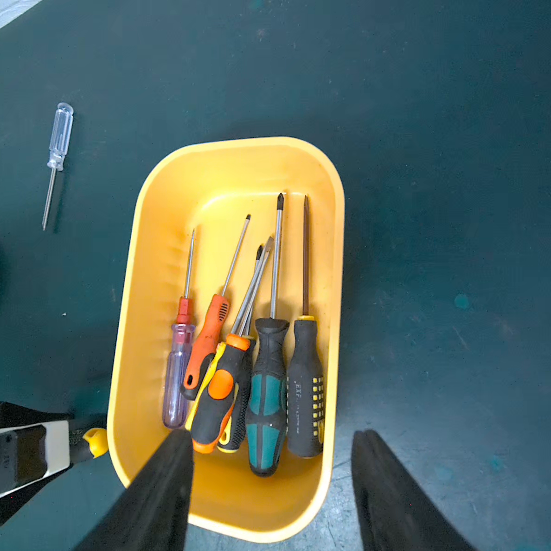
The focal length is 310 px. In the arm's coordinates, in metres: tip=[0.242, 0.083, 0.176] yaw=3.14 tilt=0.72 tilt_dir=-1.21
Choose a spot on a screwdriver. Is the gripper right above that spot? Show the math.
Screwdriver: at (304, 374)
Where the gripper would land: (325, 387)
Error right in the picture: about -0.015 m
Error up in the picture: about 0.010 m
Picture right, in the arm's axes = (cos(yaw), sin(yaw)) = (cos(3.14), sin(3.14)) = (-1.000, 0.002)
Picture up, in the arm's axes = (-sin(yaw), cos(yaw)) = (-0.002, -1.000)
Move = error right * picture right + error up * picture up = -0.015 * (-1.000, 0.002) + 0.010 * (-0.002, -1.000) = (0.015, -0.010) m
Goal = tip + move = (0.242, 0.083) + (0.015, -0.010) = (0.257, 0.073) m
Length of the move = sqrt(0.015^2 + (-0.010)^2) = 0.018 m
Lined up (within 0.02 m)? 0.018 < 0.02, so yes
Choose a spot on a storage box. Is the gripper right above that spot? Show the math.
Storage box: at (214, 182)
Where the gripper would land: (325, 387)
Error right in the picture: about -0.094 m
Error up in the picture: about 0.168 m
Picture right, in the arm's axes = (cos(yaw), sin(yaw)) = (cos(3.14), sin(3.14)) = (-1.000, 0.002)
Picture up, in the arm's axes = (-sin(yaw), cos(yaw)) = (-0.002, -1.000)
Move = error right * picture right + error up * picture up = -0.094 * (-1.000, 0.002) + 0.168 * (-0.002, -1.000) = (0.094, -0.168) m
Goal = tip + move = (0.242, 0.083) + (0.094, -0.168) = (0.336, -0.085) m
Length of the move = sqrt(0.094^2 + (-0.168)^2) = 0.193 m
Lined up (within 0.02 m)? 0.193 >= 0.02, so no
